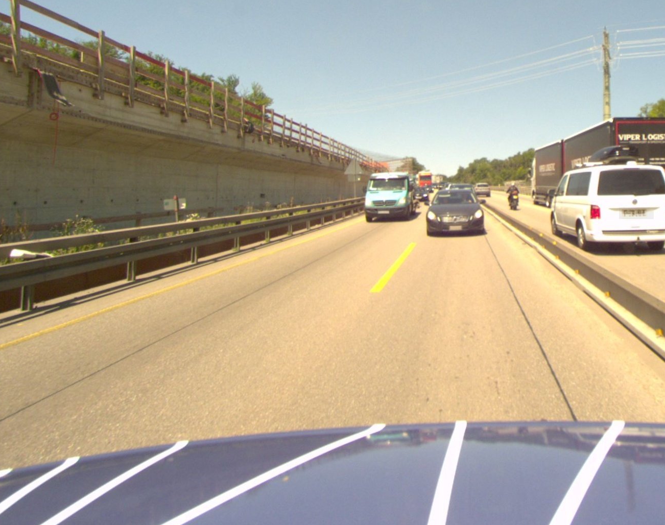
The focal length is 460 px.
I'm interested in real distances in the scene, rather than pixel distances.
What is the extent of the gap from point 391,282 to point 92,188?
33.7ft

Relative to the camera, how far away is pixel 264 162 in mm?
24223

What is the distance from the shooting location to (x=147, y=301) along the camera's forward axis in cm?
863

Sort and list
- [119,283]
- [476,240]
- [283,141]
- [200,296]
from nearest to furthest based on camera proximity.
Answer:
1. [200,296]
2. [119,283]
3. [476,240]
4. [283,141]

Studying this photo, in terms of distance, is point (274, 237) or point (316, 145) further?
point (316, 145)

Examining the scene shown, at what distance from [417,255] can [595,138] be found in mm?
11170

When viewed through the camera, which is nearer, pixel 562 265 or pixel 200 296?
pixel 562 265

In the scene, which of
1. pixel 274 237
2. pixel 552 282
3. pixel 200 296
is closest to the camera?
pixel 552 282

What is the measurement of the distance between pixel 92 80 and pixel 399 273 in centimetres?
936

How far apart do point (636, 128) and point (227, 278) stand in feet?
43.9

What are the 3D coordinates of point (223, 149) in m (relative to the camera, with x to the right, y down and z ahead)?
(-3.97, -4.49, 19.54)

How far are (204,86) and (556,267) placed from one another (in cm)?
1431

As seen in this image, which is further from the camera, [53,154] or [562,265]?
[53,154]

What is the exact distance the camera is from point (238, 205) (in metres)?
23.6

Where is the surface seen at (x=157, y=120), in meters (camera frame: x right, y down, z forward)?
(-5.04, -4.37, 15.57)

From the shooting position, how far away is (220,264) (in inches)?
474

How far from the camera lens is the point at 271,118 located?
23.4m

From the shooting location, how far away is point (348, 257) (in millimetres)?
11666

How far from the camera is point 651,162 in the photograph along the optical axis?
24.8ft

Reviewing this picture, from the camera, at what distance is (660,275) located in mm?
7217

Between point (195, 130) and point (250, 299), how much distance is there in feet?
37.0

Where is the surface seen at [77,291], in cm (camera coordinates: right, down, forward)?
(-415, 39, 975)

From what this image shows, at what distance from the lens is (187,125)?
662 inches
